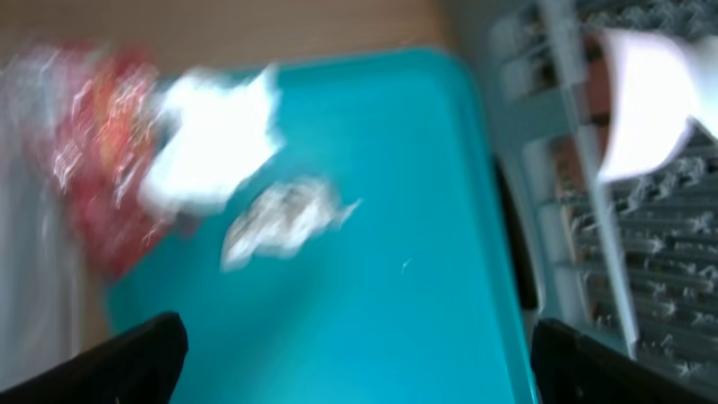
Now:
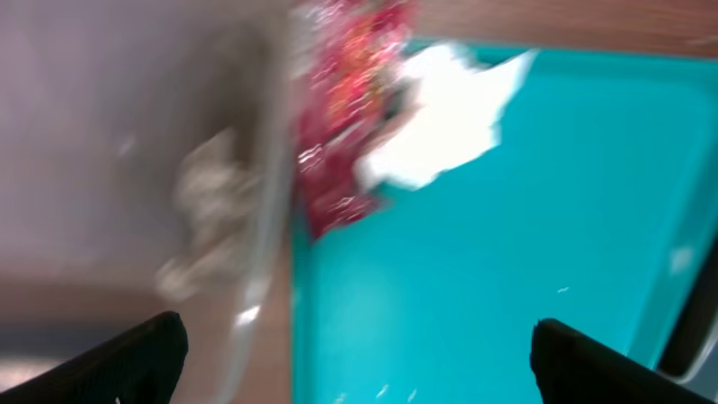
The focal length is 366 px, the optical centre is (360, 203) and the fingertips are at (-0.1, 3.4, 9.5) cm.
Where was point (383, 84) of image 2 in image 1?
[148, 121]
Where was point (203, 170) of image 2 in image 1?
out of view
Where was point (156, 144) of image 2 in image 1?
out of view
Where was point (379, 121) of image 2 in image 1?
[156, 151]
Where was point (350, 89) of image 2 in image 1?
[117, 131]
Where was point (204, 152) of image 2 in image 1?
out of view
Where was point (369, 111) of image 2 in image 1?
[142, 145]
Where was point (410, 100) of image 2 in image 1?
[178, 127]
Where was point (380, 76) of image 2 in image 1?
[143, 115]
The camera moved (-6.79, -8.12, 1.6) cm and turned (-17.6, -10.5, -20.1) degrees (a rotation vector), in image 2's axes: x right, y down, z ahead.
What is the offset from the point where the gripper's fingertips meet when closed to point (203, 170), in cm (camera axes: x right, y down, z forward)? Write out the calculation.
In image 1: out of view, so can't triangulate
Depth by eye ≈ 19.6 cm
Right of the camera = (x − centre x) × depth ÷ focal length = (203 − 360) × 19.6 ÷ 366 = -8.4 cm
Down from the camera = (y − centre y) × depth ÷ focal length = (170 − 203) × 19.6 ÷ 366 = -1.8 cm
From the fingertips = (right, down, depth) − fingertips = (-8.4, -1.8, 19.6) − (-0.1, 3.4, 9.5) = (-8.3, -5.2, 10.1) cm
Is that point where the fingertips would close? no
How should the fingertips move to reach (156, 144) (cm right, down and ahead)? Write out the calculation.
In image 1: out of view, so can't triangulate
Depth by eye ≈ 22.0 cm
Right of the camera = (x − centre x) × depth ÷ focal length = (156 − 360) × 22.0 ÷ 366 = -12.3 cm
Down from the camera = (y − centre y) × depth ÷ focal length = (144 − 203) × 22.0 ÷ 366 = -3.5 cm
From the fingertips = (right, down, depth) − fingertips = (-12.3, -3.5, 22.0) − (-0.1, 3.4, 9.5) = (-12.2, -6.9, 12.5) cm
Is that point where the fingertips would close? no
